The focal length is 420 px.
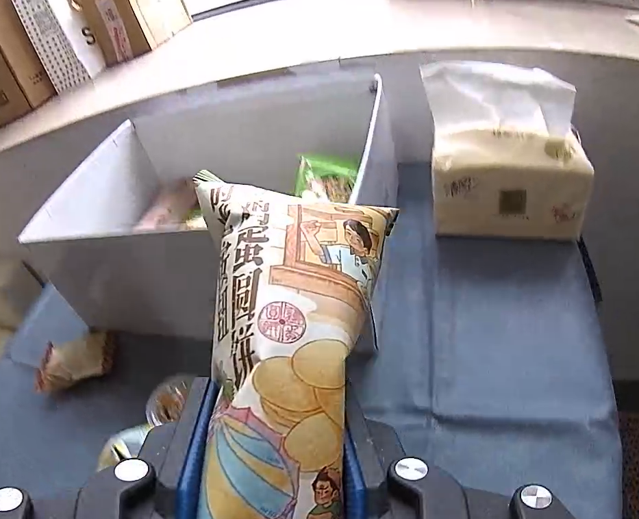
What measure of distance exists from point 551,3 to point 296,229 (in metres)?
0.641

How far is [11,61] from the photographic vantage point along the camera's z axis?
0.622 meters

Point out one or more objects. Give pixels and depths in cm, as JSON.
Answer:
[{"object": "tall biscuit bag", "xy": [296, 356], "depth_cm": 9.4}, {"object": "blue table", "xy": [493, 356], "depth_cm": 26.8}, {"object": "tissue pack", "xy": [507, 177], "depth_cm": 30.0}, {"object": "white box", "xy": [109, 247], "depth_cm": 26.8}]

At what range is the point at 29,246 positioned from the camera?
0.962 ft

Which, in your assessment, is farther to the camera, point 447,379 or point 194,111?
point 194,111

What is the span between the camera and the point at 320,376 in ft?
0.303

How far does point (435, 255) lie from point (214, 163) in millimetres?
258

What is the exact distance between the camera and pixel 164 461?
0.077m

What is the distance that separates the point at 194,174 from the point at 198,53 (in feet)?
0.806

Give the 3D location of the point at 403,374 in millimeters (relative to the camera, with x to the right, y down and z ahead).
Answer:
(58, 77, 274)

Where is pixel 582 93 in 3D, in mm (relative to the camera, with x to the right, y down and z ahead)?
(275, -171, 348)

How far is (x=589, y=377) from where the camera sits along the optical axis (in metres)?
0.236

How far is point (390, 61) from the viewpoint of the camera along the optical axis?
0.382 metres

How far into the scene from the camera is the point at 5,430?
29.2 centimetres

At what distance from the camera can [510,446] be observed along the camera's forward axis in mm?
220

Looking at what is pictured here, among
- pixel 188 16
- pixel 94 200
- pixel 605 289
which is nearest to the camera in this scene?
pixel 94 200

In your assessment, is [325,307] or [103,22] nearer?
[325,307]

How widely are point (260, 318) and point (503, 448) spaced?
0.203m
